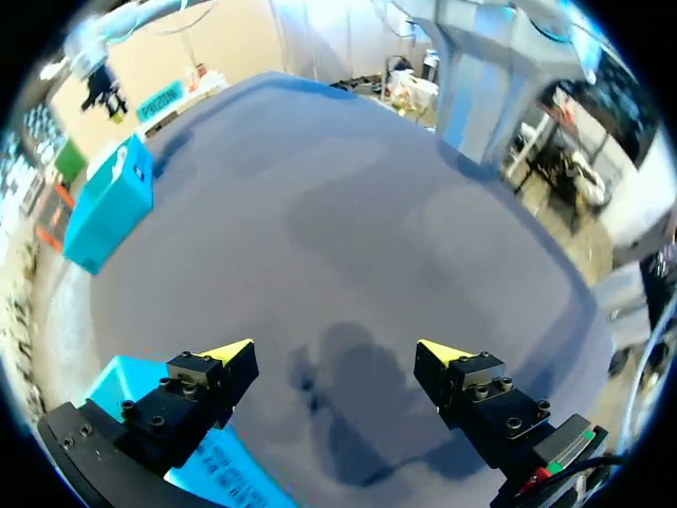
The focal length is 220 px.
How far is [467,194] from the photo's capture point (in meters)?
0.35

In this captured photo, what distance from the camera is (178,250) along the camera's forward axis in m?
0.34

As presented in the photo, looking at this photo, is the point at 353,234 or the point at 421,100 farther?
the point at 421,100

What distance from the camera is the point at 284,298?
29.1 centimetres

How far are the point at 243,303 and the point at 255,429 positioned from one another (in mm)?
179

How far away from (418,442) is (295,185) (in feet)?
1.44

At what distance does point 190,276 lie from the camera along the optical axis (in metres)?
0.32

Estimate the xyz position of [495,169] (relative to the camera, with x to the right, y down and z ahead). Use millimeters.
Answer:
(652, -366, 693)

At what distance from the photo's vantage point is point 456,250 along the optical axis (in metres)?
0.30

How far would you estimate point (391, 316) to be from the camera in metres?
0.27

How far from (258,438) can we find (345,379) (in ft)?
0.48

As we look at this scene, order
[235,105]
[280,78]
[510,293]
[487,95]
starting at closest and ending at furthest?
[510,293] < [487,95] < [235,105] < [280,78]

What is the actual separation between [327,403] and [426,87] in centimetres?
256.3

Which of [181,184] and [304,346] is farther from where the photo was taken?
[181,184]

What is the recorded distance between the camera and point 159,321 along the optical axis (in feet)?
0.94

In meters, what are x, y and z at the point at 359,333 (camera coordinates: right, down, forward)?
(0.028, 0.092, 0.264)

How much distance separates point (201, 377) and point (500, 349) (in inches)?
13.17

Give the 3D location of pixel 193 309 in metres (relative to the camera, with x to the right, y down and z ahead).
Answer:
(-0.225, 0.079, 0.292)

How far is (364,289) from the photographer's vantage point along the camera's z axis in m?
0.29

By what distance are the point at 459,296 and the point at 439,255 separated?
0.07m

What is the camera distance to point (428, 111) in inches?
70.97

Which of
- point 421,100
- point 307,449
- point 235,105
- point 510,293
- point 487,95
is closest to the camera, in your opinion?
point 307,449

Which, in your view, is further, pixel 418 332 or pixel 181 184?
pixel 181 184
